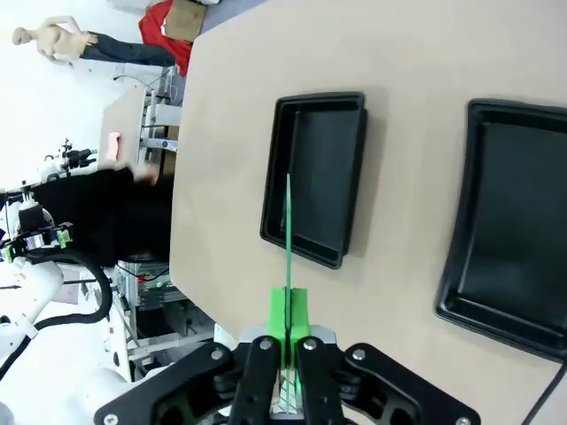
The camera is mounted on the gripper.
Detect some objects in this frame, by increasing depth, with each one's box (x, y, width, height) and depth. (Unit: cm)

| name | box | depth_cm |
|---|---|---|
| black plastic tray | [436, 99, 131, 261] | 22.7 |
| black plastic tray | [260, 92, 107, 177] | 38.3 |
| mannequin | [12, 16, 163, 50] | 184.1 |
| red cloth | [139, 0, 53, 76] | 226.6 |
| cardboard box | [165, 0, 41, 42] | 231.4 |

